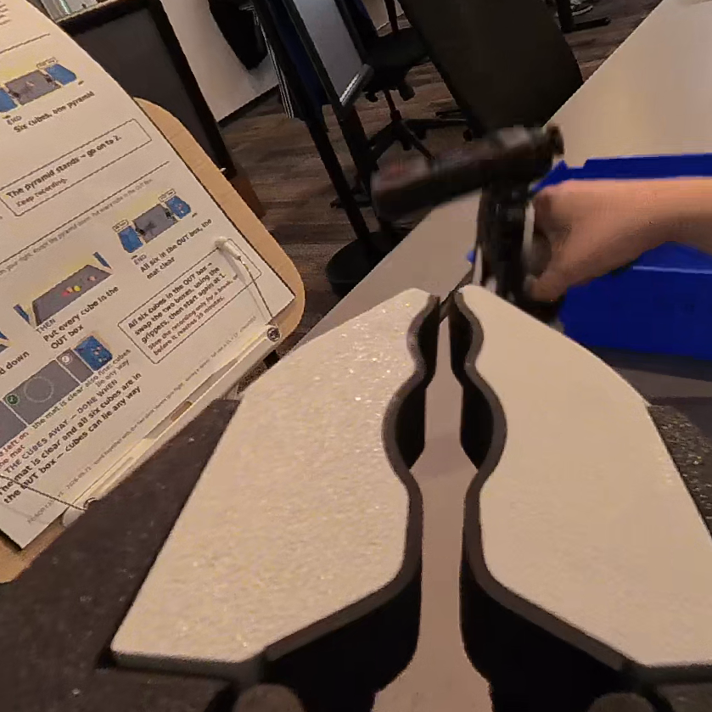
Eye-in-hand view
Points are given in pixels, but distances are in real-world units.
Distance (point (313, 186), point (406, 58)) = 38.8 in
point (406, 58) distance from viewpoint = 111.0 in
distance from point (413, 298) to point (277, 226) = 131.7 in
